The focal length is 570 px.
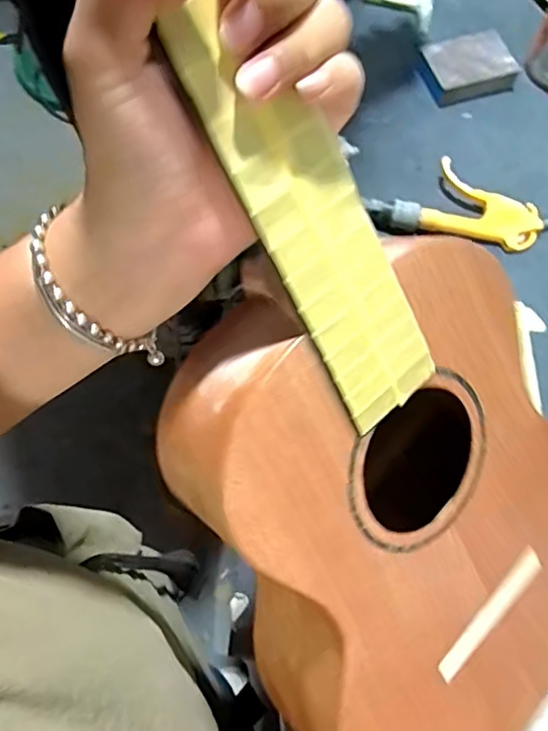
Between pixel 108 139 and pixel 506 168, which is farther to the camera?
pixel 506 168

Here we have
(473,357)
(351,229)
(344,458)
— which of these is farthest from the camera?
(473,357)

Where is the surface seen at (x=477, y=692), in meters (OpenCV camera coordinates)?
(0.110, 0.176, 0.309)

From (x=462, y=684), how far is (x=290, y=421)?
19.6 cm

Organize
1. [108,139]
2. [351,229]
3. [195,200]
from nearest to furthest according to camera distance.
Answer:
[108,139], [195,200], [351,229]

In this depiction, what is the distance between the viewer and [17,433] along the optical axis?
1212 millimetres

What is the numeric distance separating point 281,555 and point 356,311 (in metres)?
0.10

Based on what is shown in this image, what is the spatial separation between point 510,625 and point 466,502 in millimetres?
92

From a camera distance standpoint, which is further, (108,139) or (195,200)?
(195,200)

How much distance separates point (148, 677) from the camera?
10.21 inches

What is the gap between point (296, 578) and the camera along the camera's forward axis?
23.0 centimetres

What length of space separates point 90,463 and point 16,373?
3.454 ft

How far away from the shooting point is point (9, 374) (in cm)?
23.8

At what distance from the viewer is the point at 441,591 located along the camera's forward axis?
11.14 inches

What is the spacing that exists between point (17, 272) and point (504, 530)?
0.878ft

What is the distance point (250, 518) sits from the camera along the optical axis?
0.700 ft

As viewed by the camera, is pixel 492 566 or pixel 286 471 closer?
pixel 286 471

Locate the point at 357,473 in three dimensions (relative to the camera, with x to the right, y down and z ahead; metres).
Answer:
(0.035, 0.045, 0.240)

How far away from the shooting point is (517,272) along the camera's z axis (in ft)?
1.96

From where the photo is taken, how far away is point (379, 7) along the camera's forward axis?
2.388 feet

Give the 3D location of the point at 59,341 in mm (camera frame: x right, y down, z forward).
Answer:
(-85, -9, 227)

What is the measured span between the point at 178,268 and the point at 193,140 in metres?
0.04

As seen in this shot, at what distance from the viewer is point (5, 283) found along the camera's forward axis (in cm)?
22.4
